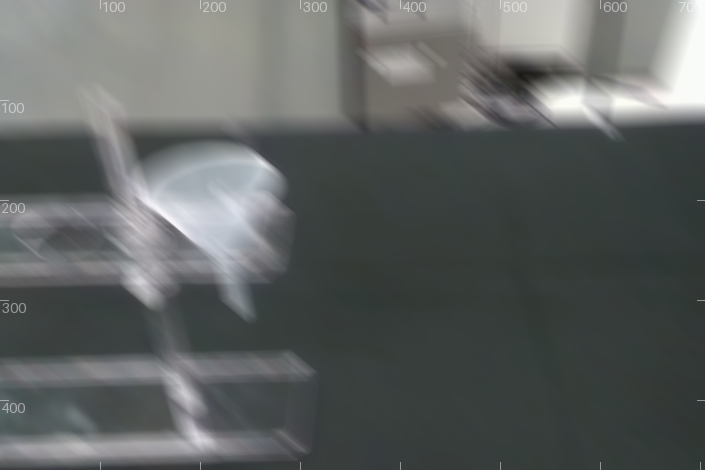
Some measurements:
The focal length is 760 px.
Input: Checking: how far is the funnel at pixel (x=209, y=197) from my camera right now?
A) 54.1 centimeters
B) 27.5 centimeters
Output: A
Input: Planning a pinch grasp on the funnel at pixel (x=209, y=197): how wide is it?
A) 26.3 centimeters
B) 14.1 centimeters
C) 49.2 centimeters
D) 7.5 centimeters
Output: D
